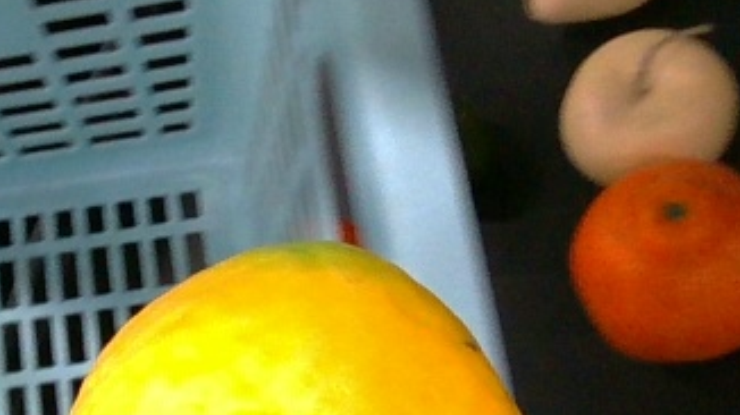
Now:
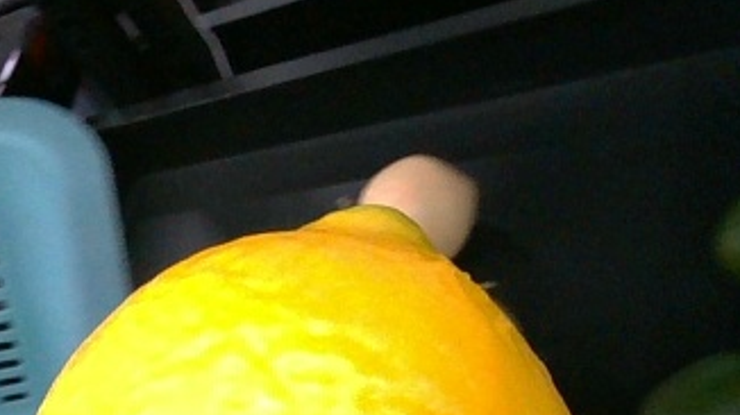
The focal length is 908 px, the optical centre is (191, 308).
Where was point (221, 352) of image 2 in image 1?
moved
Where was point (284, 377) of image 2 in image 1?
moved
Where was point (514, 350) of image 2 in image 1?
moved
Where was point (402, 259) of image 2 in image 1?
moved
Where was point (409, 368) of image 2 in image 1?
moved
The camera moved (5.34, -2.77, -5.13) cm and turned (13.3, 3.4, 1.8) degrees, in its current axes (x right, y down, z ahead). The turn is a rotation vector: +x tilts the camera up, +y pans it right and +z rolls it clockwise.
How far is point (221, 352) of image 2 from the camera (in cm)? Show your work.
In image 1: it moved, so can't triangulate
Depth: about 7.5 cm
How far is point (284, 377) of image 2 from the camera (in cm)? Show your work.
In image 1: it moved, so can't triangulate
Depth: about 7.3 cm
